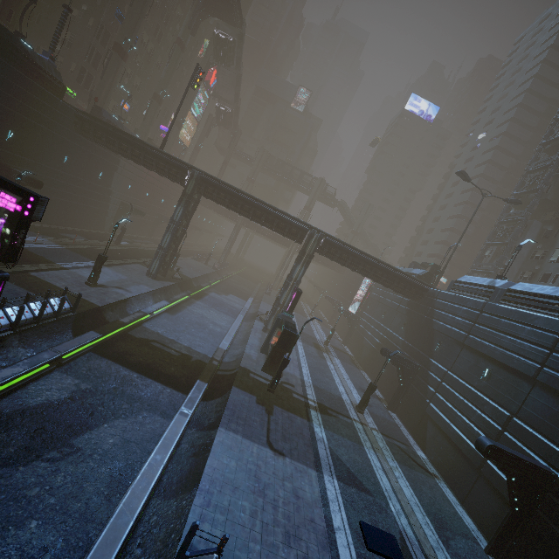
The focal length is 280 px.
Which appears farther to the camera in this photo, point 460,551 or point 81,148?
point 81,148

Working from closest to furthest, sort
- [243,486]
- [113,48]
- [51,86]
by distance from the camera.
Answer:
[243,486] → [51,86] → [113,48]

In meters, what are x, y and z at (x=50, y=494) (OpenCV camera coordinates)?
(-6.83, 6.41, 8.32)

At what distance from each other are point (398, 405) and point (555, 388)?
12.5 metres

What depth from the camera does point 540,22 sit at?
62.5 metres

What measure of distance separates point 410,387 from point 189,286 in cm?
2739

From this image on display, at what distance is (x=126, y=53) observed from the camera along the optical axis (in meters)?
34.8

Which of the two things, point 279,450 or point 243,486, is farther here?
point 279,450

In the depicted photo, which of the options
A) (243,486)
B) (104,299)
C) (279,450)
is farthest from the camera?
(104,299)

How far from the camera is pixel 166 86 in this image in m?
45.1

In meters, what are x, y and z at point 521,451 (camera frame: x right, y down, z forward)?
(12.40, 8.81, 14.35)

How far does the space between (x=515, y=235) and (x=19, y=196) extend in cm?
4963

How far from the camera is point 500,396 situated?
16.8 m

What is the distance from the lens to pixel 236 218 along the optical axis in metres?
62.6

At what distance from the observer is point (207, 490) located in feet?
31.4

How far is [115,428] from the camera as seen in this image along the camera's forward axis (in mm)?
11523

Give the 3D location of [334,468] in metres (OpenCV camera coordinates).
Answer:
(2.75, 9.38, 13.86)

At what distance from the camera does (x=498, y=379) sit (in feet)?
57.5

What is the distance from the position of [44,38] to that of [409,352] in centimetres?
5646

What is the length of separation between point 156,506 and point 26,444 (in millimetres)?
4828

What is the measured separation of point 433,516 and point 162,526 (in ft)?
43.2

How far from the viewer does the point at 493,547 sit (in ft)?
42.9

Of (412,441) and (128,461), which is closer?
(128,461)
